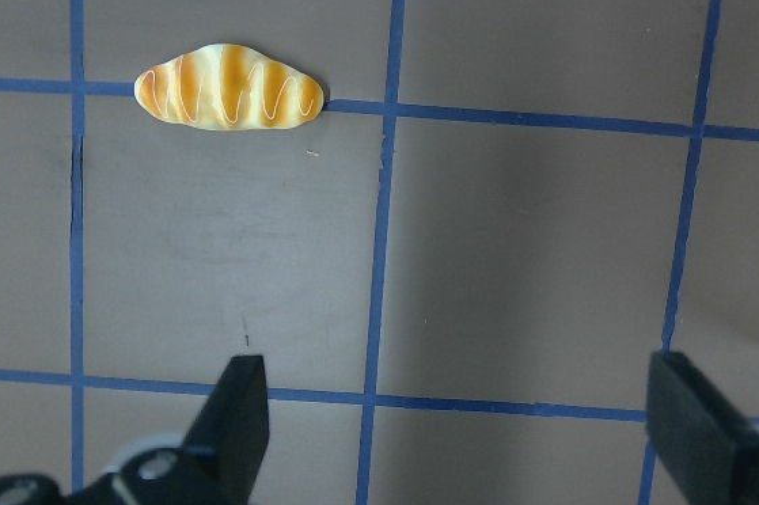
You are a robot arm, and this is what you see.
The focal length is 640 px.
real length of the toy bread roll? Reply in plain English.
Answer:
The real-world length of the toy bread roll comes to approximately 12.1 cm.
Could a parallel gripper set to 3 cm close around the toy bread roll? (Y/N)
Answer:
N
What distance separates the toy bread roll from the camera? Reply in plain English.
Answer:
The toy bread roll is at a depth of 40.6 cm.
